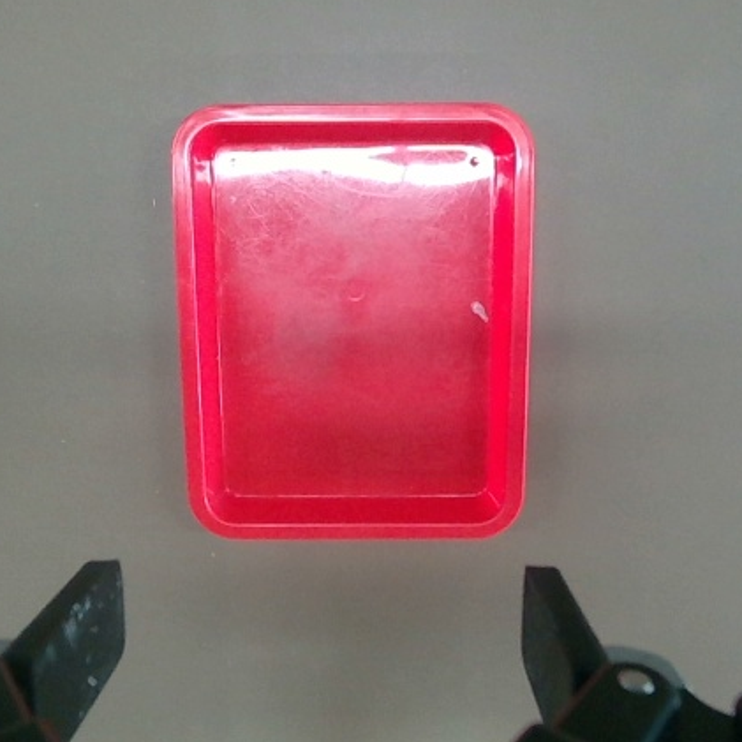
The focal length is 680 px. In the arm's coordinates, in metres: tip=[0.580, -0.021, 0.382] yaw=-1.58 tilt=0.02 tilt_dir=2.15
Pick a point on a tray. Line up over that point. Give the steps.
Tray: pixel (355, 321)
Spot straight below the gripper: (364, 345)
Error right in the picture ≈ -0.007 m
Error up in the picture ≈ 0.019 m
Picture right, in the arm's axes = (cos(yaw), sin(yaw)) = (cos(-1.58), sin(-1.58)) = (-0.009, -1.000)
Picture up, in the arm's axes = (-sin(yaw), cos(yaw)) = (1.000, -0.009)
Move = error right · picture right + error up · picture up = -0.007 · (-0.009, -1.000) + 0.019 · (1.000, -0.009) = (0.019, 0.007) m
Target = tip + move = (0.580, -0.021) + (0.019, 0.007) = (0.599, -0.014) m
Distance to move = √(0.019² + 0.007²) = 0.02025 m
Already lined up (within 0.02 m)? 0.02025 ≥ 0.02, so no
